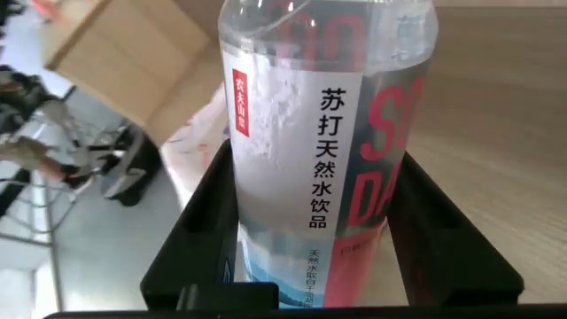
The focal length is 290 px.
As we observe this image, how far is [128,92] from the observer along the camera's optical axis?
808 millimetres

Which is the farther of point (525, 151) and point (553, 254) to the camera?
point (525, 151)

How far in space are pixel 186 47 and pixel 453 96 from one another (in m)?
0.72

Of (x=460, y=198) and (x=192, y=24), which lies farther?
(x=192, y=24)

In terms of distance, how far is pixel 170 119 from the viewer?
2.664 feet

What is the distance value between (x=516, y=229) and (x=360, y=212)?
0.28m

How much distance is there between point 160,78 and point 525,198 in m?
0.85

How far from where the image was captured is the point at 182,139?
0.52 m

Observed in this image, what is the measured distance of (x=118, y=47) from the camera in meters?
0.76

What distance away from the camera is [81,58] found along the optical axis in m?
0.72

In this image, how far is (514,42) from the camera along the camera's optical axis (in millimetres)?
364

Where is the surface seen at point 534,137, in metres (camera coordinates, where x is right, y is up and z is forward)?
(0.265, 0.021, 0.298)

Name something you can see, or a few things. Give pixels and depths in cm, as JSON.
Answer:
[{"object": "bottle", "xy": [323, 133], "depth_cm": 7.0}]

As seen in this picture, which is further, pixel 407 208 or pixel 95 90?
pixel 95 90

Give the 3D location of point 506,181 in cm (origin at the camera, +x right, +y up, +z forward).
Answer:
(23.1, -2.4, 29.4)

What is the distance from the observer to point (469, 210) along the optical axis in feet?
0.99

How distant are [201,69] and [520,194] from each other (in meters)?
0.80

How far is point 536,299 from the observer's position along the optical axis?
0.797 ft
